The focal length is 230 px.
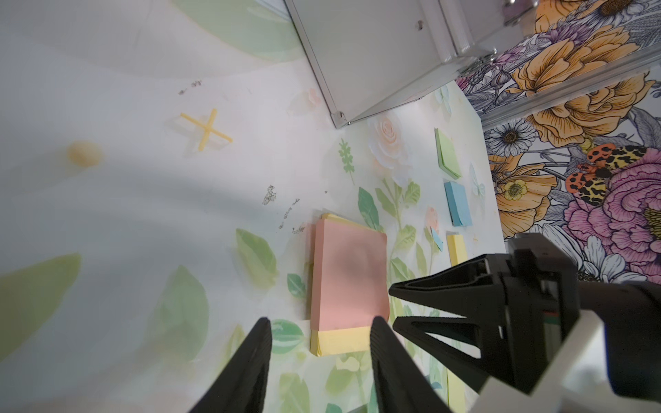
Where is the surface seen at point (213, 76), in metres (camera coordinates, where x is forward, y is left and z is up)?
(0.167, 0.079, 0.083)

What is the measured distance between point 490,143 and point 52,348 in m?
1.029

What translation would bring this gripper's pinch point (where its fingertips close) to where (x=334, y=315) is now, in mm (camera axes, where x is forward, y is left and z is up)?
(76, -8, -30)

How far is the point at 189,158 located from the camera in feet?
0.477

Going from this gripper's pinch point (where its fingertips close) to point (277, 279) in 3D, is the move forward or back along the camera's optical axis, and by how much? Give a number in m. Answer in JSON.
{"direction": "forward", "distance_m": 0.073}

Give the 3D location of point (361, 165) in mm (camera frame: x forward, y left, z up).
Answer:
(267, -43, 37)

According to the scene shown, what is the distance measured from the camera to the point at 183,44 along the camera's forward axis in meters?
0.157

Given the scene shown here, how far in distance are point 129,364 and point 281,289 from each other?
86 mm

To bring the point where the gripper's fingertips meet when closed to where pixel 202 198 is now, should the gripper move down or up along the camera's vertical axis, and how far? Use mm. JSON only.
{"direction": "up", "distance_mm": 51}

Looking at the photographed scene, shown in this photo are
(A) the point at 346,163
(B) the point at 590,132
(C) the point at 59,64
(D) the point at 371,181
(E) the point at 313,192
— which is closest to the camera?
(C) the point at 59,64

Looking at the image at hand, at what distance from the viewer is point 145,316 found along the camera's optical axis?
11.6 centimetres

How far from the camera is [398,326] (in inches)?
7.59

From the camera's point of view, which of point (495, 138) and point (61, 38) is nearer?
point (61, 38)

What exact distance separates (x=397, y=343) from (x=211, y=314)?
109 millimetres

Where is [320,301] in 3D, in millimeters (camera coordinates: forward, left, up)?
(166, 2, -68)

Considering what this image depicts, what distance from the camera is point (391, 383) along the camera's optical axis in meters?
0.071

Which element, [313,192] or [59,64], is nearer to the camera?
[59,64]

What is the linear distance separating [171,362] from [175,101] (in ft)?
0.461

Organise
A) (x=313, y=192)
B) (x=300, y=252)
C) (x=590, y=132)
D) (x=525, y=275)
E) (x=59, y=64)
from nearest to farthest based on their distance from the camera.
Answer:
(x=59, y=64), (x=525, y=275), (x=300, y=252), (x=313, y=192), (x=590, y=132)

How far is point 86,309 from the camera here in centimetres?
10.4

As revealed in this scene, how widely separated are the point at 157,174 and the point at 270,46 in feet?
0.483

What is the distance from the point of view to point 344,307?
0.178m

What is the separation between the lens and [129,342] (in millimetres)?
111

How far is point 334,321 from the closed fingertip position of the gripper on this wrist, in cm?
8.2

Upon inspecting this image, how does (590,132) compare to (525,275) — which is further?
(590,132)

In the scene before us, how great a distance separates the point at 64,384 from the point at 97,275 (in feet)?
0.133

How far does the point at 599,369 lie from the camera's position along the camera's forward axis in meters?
0.090
